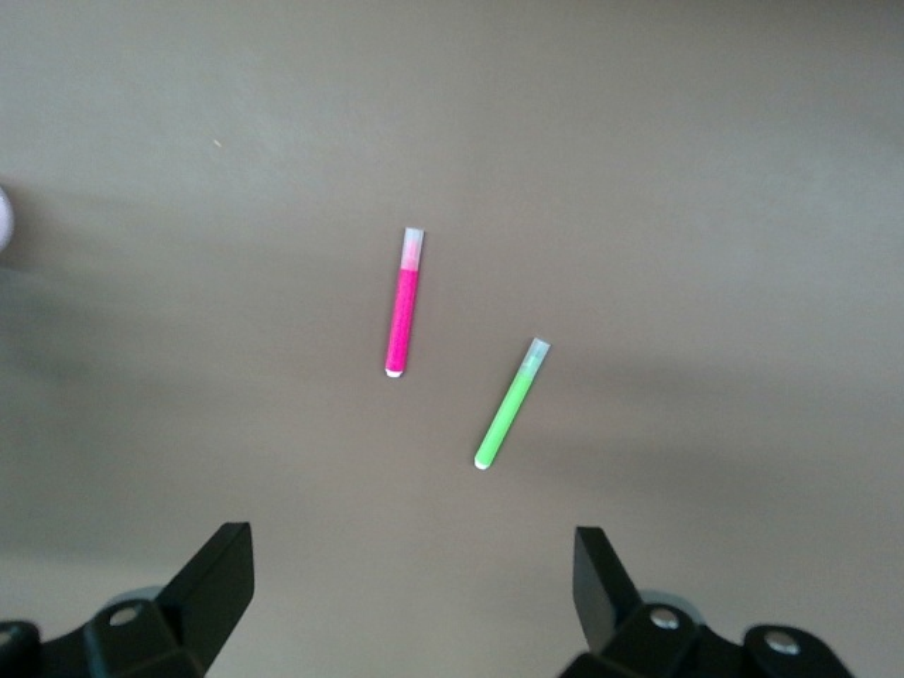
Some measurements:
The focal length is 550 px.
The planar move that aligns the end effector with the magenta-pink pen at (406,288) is 2.9 centimetres left and 6.8 centimetres up.
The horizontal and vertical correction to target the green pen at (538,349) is 8.8 centimetres right and 1.5 centimetres up.
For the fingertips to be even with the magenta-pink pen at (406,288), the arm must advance 32.4 centimetres.
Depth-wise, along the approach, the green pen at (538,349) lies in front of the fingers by 32.5 centimetres.
